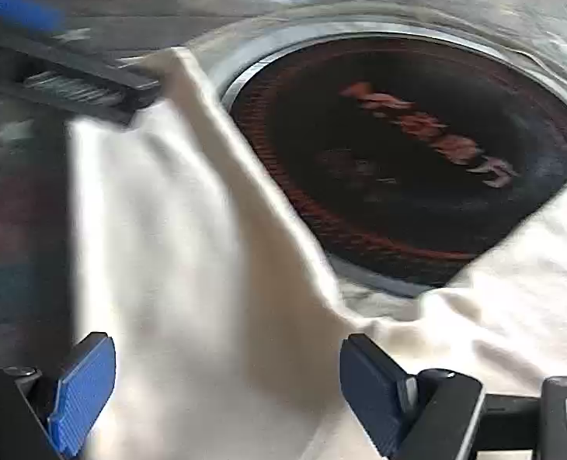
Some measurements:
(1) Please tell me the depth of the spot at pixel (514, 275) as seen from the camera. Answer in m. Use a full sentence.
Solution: The spot at pixel (514, 275) has a depth from the camera of 0.227 m.
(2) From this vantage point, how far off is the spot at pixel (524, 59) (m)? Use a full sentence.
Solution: The camera is separated from the spot at pixel (524, 59) by 0.381 m.
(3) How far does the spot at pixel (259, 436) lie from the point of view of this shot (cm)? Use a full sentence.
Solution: Looking through the camera, the spot at pixel (259, 436) is about 17.8 cm away.
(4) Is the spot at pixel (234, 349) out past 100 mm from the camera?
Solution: yes
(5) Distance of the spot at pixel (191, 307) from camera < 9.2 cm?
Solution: no
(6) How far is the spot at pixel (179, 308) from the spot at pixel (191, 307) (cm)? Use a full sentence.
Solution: Measured in 3D, the distance from the spot at pixel (179, 308) to the spot at pixel (191, 307) is 0.5 cm.
